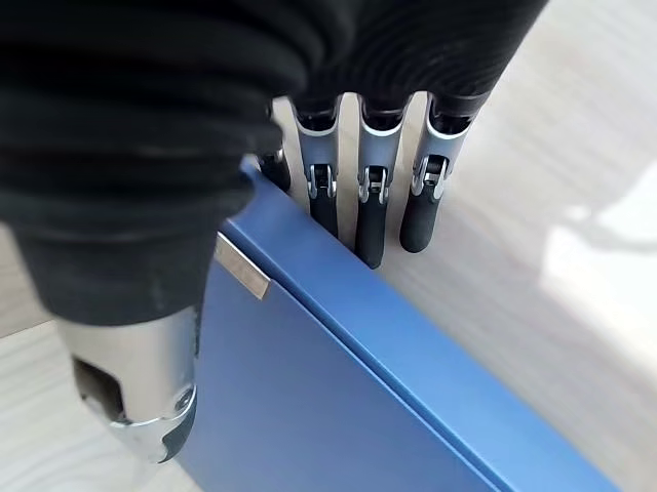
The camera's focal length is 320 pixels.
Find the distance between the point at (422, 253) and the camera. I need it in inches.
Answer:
The range from the camera to the point at (422, 253) is 5.6 in.
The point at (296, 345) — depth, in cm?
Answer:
The point at (296, 345) is at a depth of 12.1 cm.
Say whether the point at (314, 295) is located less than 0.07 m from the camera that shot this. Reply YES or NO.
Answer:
NO
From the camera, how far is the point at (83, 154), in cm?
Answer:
Measured from the camera, the point at (83, 154) is 3.9 cm away.
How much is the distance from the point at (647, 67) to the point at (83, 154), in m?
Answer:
The Euclidean distance from the point at (647, 67) to the point at (83, 154) measures 0.172 m.
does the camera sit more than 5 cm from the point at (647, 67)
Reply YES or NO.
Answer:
YES
